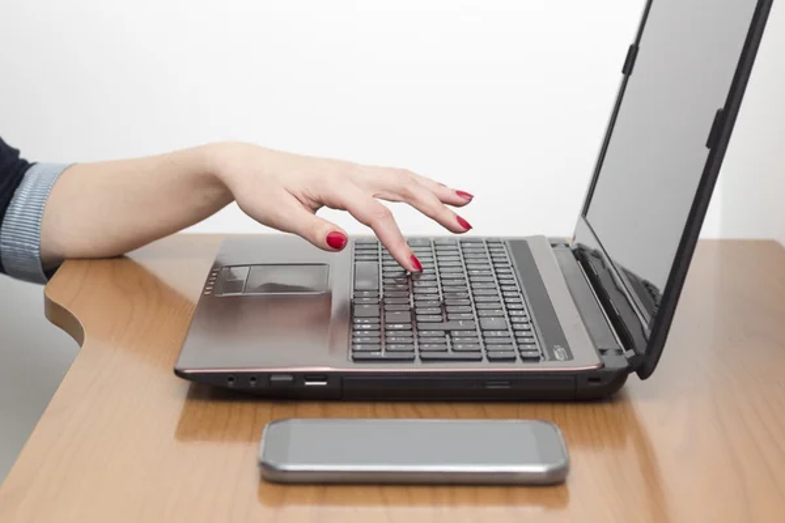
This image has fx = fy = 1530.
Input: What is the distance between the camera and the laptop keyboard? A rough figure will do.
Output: roughly 88cm
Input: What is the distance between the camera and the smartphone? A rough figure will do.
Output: roughly 75cm
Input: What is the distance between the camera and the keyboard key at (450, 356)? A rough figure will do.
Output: roughly 81cm
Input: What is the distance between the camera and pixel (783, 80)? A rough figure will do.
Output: roughly 112cm
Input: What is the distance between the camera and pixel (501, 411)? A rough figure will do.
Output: roughly 81cm
